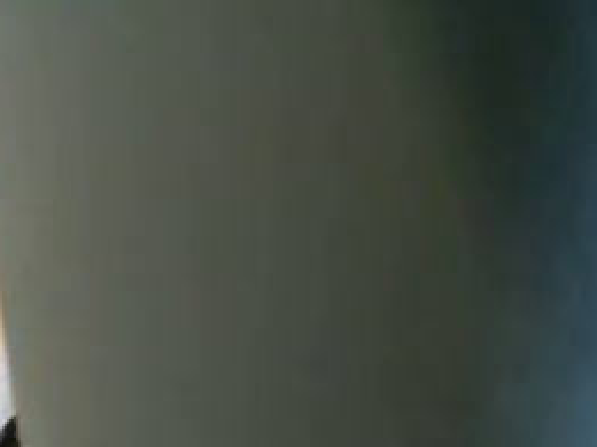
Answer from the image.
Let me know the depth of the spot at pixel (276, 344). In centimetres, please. 5.1
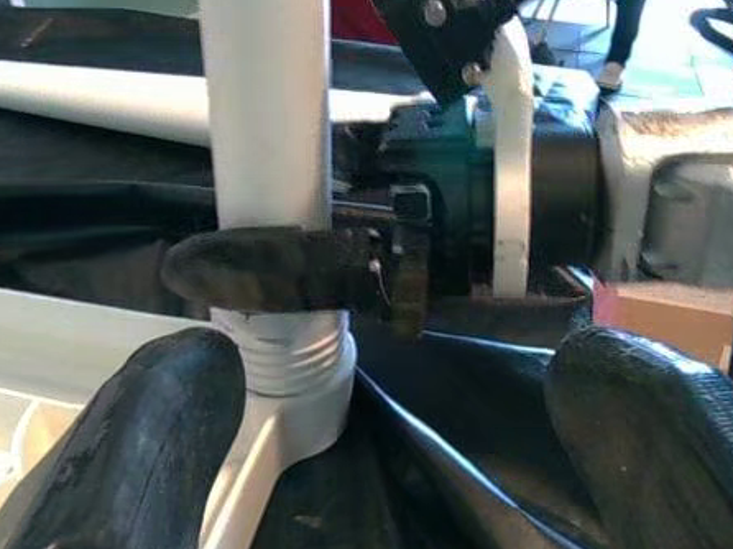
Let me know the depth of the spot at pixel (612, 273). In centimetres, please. 22.5
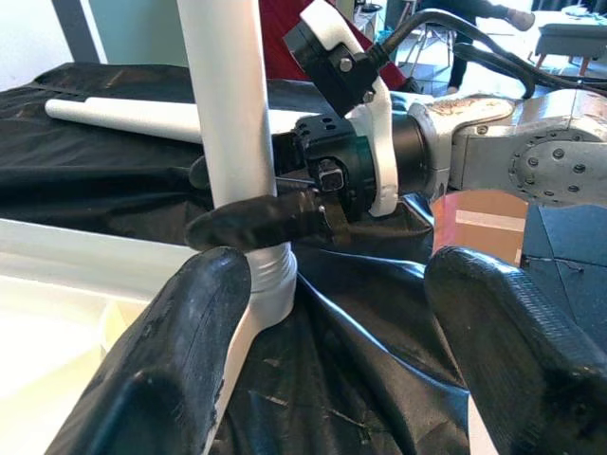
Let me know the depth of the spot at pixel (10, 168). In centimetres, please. 34.6
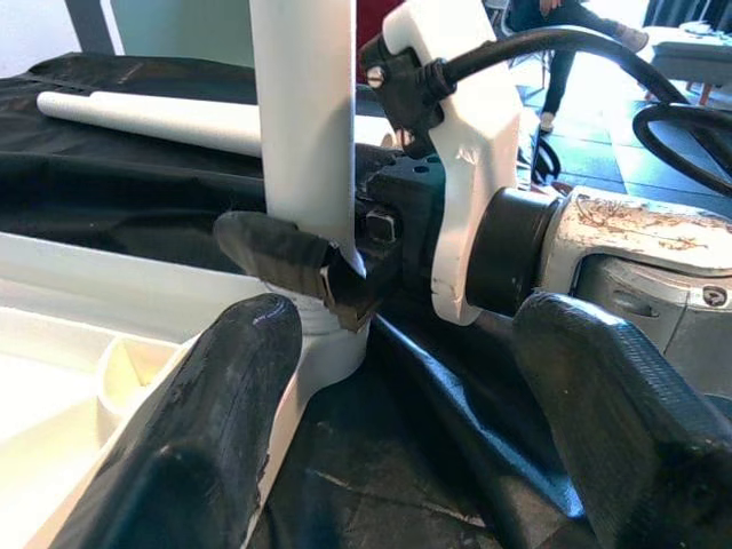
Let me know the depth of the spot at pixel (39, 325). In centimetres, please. 20.7
